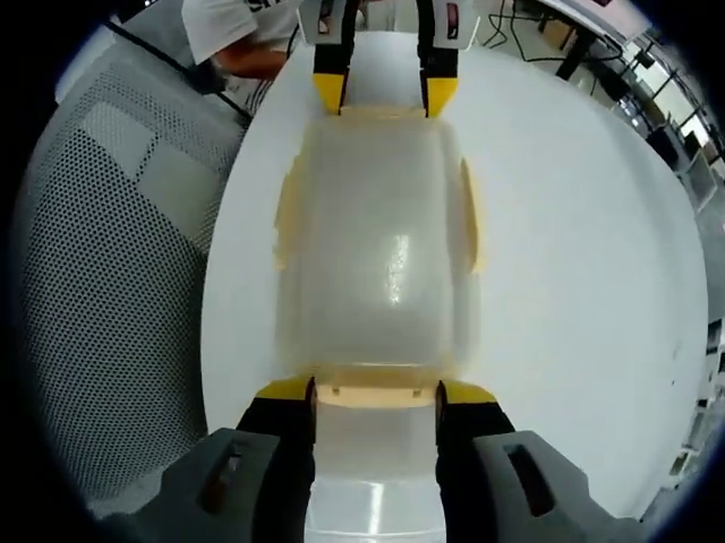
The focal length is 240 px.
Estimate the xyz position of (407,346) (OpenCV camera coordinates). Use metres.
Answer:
(0.019, 0.040, 0.127)

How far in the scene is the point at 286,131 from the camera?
158 mm

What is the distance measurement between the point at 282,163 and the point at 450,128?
131 mm

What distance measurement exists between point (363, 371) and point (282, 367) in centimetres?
4.8

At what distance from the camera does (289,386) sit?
3.65 inches

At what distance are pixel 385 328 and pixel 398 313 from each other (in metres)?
0.011

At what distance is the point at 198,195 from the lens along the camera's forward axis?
0.147m

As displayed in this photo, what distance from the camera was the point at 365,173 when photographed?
146 mm

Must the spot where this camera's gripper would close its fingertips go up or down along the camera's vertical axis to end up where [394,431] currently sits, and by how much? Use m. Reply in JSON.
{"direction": "down", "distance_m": 0.036}

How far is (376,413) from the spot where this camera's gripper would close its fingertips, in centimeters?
2.6

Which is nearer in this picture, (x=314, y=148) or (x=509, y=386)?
(x=509, y=386)

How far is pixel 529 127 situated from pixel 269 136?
0.238 meters

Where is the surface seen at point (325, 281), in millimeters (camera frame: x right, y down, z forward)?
(-26, 4, 134)

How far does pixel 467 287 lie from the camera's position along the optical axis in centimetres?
13.2

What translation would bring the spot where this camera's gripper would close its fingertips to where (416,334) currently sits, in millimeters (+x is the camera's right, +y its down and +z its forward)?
(13, -23, 0)

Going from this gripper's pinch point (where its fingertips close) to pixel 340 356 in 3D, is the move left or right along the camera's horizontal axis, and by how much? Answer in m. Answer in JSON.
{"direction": "left", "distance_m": 0.029}

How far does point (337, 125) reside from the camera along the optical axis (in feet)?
0.507

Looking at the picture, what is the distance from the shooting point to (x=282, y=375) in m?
0.125

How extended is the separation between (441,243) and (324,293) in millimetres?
73

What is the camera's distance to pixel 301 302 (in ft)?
0.433

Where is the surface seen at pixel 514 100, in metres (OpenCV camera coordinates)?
(0.152, -0.187, 0.171)

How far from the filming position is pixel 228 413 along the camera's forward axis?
0.391 ft

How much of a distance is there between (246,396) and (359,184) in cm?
15.3

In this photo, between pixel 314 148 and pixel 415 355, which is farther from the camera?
pixel 314 148
